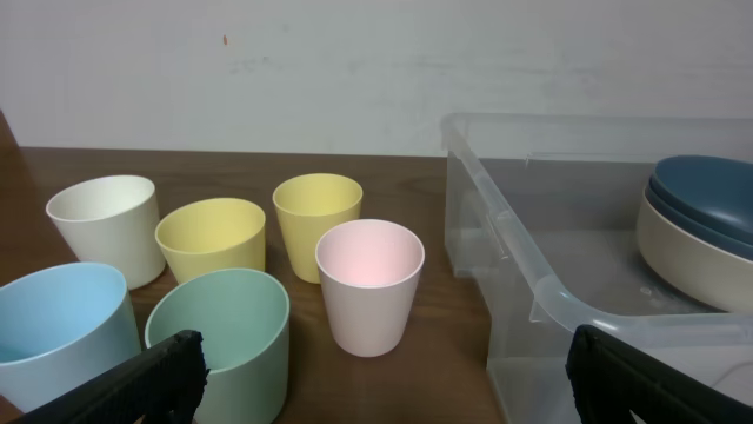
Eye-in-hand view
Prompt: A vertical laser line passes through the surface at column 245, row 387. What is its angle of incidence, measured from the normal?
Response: 86 deg

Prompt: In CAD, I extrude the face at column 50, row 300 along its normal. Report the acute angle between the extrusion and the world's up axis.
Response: 80 deg

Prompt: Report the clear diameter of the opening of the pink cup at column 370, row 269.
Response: 7 centimetres

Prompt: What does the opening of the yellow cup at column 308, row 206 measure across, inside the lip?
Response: 7 centimetres

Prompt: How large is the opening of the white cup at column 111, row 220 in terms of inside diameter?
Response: 7 centimetres

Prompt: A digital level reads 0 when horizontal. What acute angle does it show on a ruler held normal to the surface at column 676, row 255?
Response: 13 deg

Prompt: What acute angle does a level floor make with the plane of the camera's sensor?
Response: 58 deg

